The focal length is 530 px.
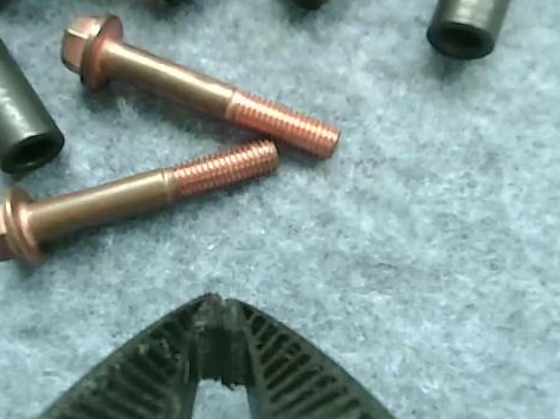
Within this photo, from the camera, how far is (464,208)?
0.143 meters

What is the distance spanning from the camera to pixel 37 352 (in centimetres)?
13.6

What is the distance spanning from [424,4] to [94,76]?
0.305 feet

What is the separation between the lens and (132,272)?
14.0 centimetres

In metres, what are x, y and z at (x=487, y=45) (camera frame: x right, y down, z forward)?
(0.054, -0.043, 0.140)

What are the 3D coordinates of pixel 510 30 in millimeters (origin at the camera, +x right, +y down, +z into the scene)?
(64, -50, 151)

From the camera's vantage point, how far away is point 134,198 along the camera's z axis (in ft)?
0.441

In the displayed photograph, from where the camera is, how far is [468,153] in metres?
0.145

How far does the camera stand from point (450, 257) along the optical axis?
141 millimetres

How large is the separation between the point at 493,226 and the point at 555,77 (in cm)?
4.6

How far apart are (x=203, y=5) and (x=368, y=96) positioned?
54mm

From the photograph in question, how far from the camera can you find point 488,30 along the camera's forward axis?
0.441 ft

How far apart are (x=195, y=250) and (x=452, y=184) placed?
7.1cm

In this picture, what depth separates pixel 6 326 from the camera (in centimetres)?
13.7

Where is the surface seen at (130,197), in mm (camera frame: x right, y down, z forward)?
(-38, -3, 134)

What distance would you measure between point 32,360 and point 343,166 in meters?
0.096

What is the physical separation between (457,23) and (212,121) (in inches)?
2.67

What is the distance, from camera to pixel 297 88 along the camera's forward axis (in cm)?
14.8
